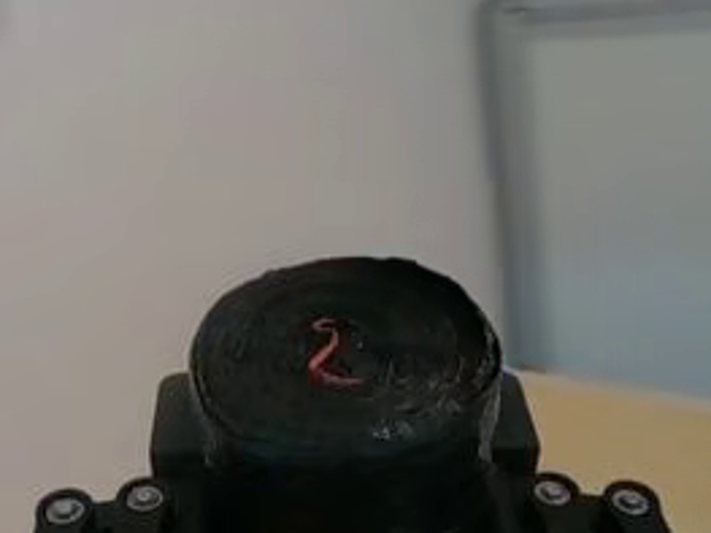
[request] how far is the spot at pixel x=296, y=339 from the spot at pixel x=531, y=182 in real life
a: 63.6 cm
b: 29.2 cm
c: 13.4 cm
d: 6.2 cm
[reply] a: 63.6 cm
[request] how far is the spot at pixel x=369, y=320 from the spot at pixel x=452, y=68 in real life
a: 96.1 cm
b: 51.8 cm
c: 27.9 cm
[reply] b: 51.8 cm
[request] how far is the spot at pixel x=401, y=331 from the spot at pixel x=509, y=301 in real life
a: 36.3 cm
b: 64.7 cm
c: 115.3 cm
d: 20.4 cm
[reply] b: 64.7 cm
